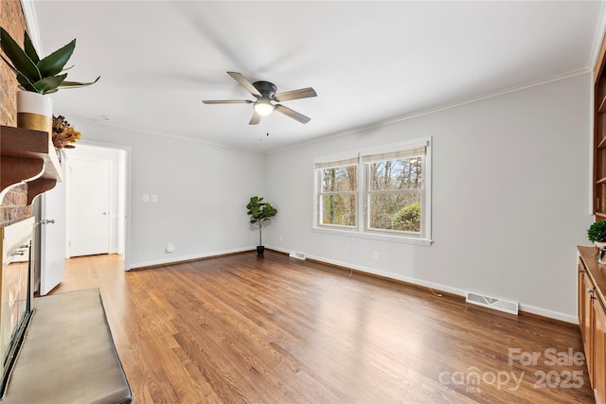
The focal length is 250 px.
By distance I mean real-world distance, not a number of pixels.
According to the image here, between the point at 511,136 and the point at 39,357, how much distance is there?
400 cm

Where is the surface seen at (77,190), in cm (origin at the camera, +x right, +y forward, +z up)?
(-457, 515, 23)

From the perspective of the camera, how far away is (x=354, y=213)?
4391mm

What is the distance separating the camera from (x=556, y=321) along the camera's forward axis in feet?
8.12

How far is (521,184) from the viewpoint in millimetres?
2682

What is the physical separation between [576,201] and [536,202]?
277mm

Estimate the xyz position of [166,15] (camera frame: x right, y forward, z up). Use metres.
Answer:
(-0.92, 1.71, 1.26)

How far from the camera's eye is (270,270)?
430 centimetres

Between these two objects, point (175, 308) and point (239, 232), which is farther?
point (239, 232)

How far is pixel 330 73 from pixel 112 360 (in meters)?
2.56

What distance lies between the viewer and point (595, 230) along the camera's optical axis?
1740mm

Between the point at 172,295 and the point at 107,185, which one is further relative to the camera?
the point at 107,185

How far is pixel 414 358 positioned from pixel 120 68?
3.52 metres

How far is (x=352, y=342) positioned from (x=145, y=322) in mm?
1953

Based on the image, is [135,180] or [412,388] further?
[135,180]

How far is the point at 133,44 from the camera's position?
202cm

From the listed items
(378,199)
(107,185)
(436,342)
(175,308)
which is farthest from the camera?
(107,185)

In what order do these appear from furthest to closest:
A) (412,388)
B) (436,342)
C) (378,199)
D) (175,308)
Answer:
1. (378,199)
2. (175,308)
3. (436,342)
4. (412,388)

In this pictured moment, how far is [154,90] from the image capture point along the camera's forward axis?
2.80 meters

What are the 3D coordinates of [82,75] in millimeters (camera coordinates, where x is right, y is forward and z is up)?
(-2123, 2453, 1224)

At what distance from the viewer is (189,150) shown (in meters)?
4.86

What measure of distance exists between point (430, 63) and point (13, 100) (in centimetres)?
297

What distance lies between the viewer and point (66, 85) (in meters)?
1.11
